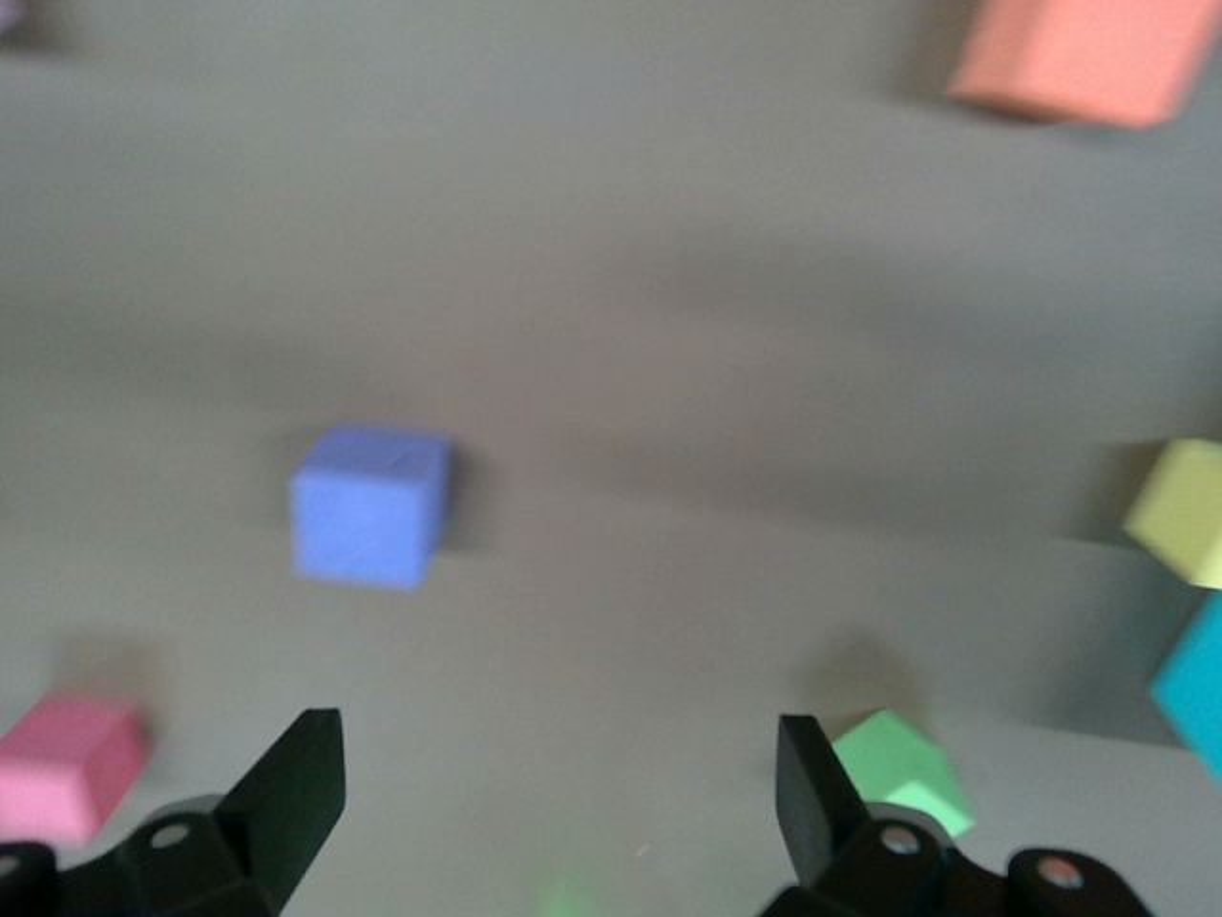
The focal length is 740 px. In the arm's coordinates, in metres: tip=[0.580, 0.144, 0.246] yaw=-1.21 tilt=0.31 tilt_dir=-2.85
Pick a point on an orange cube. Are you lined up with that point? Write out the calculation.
Orange cube: at (1110, 62)
Going straight down, the gripper lands at: (600, 376)
Gap right in the image ~ 0.197 m
Gap up in the image ~ 0.142 m
Image right, in the arm's axes = (cos(yaw), sin(yaw)) = (cos(-1.21), sin(-1.21)) = (0.353, -0.936)
Image up, in the arm's axes = (-sin(yaw), cos(yaw)) = (0.936, 0.353)
Move = gap right * image right + gap up * image up = 0.197 * (0.353, -0.936) + 0.142 * (0.936, 0.353) = (0.202, -0.134) m
New position = tip + move = (0.580, 0.144) + (0.202, -0.134) = (0.782, 0.010) m
Distance to move = sqrt(0.202**2 + (-0.134)**2) = 0.242 m
Lined up (within 0.02 m)? 0.242 >= 0.02, so no
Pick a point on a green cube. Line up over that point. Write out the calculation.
Green cube: at (892, 765)
Going straight down, the gripper lands at: (600, 376)
Gap right in the image ~ 0.180 m
Gap up in the image ~ -0.245 m
Image right, in the arm's axes = (cos(yaw), sin(yaw)) = (cos(-1.21), sin(-1.21)) = (0.353, -0.936)
Image up, in the arm's axes = (-sin(yaw), cos(yaw)) = (0.936, 0.353)
Move = gap right * image right + gap up * image up = 0.180 * (0.353, -0.936) + (-0.245) * (0.936, 0.353) = (-0.166, -0.255) m
New position = tip + move = (0.580, 0.144) + (-0.166, -0.255) = (0.414, -0.111) m
Distance to move = sqrt((-0.166)**2 + (-0.255)**2) = 0.304 m
Lined up before the move (within 0.02 m)? 0.304 >= 0.02, so no
